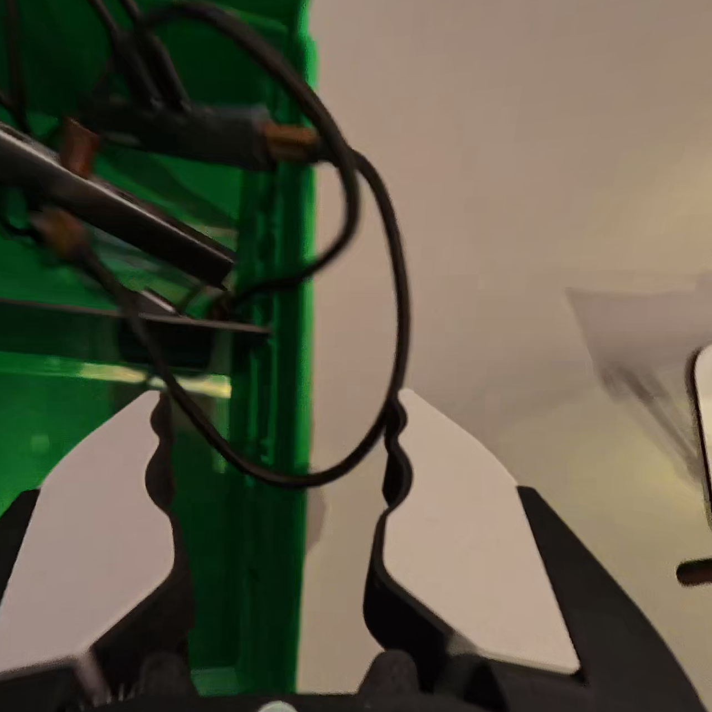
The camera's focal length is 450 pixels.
Prompt: Which has the lower depth value, the spot at x=595, y=573 or the spot at x=286, y=185?
Response: the spot at x=595, y=573

Prompt: how about the glossy green plastic bin @ x=296, y=207, is it farther than 8.9 centimetres from the camera
Return a boolean.
Response: true

Prompt: The slim dark grey metal hub @ x=73, y=178 or the spot at x=228, y=41, which one's closer?
Response: the slim dark grey metal hub @ x=73, y=178

Prompt: how far the slim dark grey metal hub @ x=73, y=178 from the spot at x=450, y=328
Response: 24.9 centimetres

Prompt: The spot at x=182, y=304 closer than 18 centimetres to the lens? Return a boolean.
Response: false

Prompt: Give me the range from the camera to the spot at x=63, y=32.
Response: 20.2 centimetres

